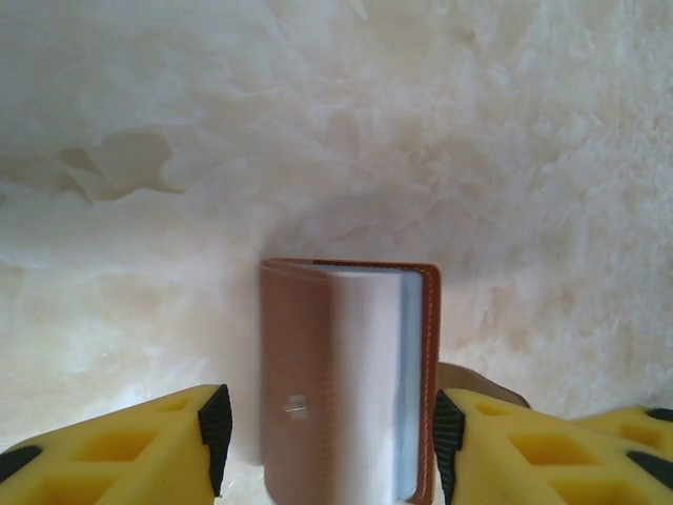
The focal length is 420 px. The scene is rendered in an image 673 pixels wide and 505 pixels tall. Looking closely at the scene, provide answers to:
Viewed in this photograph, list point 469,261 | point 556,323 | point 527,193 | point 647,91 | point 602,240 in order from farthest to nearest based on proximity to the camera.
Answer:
point 647,91 > point 602,240 > point 556,323 > point 527,193 > point 469,261

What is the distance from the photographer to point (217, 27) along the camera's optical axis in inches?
7.03

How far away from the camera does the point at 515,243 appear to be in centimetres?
29.4

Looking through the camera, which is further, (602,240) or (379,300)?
(602,240)

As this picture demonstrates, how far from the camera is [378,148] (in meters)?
0.227

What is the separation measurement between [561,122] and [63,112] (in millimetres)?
325

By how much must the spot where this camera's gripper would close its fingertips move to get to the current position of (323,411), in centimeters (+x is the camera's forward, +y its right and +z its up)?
(5.3, -0.3, -2.1)

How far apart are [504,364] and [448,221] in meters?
0.118

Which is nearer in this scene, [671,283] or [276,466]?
[276,466]

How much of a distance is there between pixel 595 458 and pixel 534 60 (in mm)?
309

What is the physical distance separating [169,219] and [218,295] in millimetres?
39

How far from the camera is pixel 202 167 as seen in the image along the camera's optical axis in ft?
0.587

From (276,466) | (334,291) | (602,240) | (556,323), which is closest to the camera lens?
(334,291)

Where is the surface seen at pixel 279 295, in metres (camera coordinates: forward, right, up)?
(0.176, -0.021, -0.017)

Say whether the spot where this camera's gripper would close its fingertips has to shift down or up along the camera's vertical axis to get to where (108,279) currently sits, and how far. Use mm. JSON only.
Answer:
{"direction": "up", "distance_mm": 25}

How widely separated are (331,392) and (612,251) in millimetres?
341

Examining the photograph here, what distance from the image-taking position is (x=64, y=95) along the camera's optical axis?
15.1cm

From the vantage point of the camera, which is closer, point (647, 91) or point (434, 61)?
point (434, 61)

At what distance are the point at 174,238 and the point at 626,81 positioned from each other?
1.339 ft

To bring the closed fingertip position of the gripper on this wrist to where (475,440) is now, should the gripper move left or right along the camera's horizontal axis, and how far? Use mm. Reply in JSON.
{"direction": "right", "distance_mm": 24}

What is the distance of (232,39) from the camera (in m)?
0.182

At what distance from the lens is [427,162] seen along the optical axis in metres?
0.246

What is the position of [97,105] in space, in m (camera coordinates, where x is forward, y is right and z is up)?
(0.157, -0.089, 0.058)

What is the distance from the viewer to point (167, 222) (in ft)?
0.567

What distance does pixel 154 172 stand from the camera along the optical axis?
169mm

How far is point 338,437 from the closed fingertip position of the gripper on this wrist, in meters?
0.059

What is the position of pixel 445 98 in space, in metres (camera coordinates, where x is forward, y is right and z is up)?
(0.251, 0.071, 0.096)
